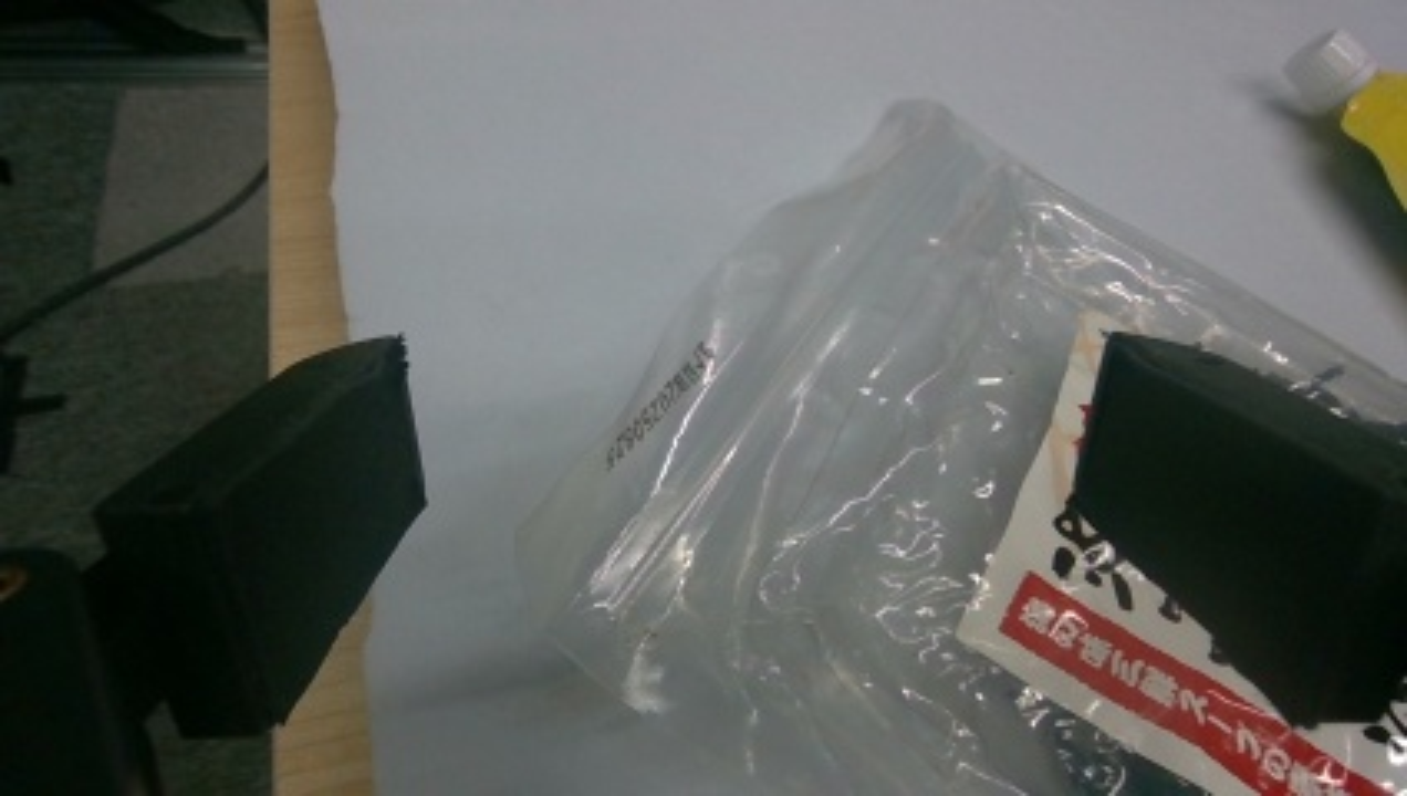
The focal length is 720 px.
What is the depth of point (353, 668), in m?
0.126
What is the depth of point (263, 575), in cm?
6.2
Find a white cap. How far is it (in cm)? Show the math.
Location: (1332, 67)
Edge pixels: (1304, 46), (1353, 95)
Size in the image = sqrt((1353 - 1304)**2 + (95 - 46)**2) = 69 px
True size ~ 2.4 cm
Distance = focal length * true size / size in the image = 720 * 2.4 / 69 = 25.0 cm
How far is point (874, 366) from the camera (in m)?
0.173
